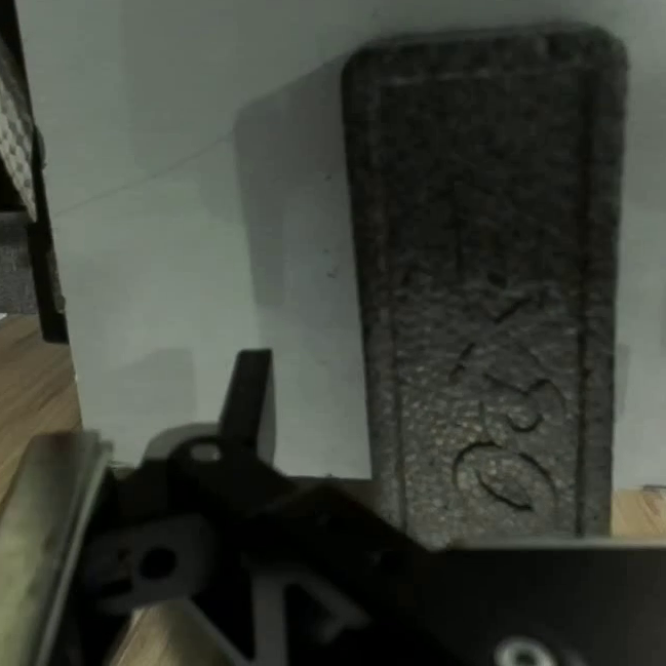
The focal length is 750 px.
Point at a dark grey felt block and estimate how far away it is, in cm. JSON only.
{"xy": [482, 113], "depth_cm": 14.0}
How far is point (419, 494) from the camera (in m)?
0.164
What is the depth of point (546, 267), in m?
0.146
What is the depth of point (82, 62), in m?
0.173
